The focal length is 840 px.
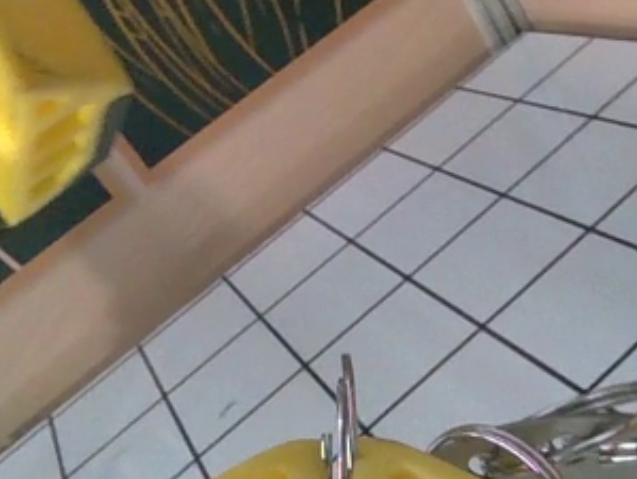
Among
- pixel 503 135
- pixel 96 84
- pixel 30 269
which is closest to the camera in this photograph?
pixel 96 84

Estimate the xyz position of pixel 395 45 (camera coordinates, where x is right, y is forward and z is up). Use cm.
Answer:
(8.1, 87.2, 20.4)

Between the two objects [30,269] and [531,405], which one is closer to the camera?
[531,405]

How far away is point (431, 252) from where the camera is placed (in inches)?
25.51

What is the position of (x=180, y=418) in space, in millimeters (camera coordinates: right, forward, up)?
(-107, 663, -137)

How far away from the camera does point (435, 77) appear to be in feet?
2.953

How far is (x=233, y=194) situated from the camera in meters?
0.845

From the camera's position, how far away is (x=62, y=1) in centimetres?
13.2

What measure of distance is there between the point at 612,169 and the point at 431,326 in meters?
0.176

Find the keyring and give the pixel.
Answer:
[341,431]

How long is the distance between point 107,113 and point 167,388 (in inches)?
23.30

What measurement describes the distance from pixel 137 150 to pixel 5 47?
0.701m

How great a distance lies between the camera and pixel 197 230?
84.0 centimetres

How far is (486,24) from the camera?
0.897 metres

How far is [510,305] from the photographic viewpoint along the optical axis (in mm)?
552

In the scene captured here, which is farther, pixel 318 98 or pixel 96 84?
pixel 318 98

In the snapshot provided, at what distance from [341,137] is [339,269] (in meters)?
0.217

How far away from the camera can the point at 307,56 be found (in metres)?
0.838
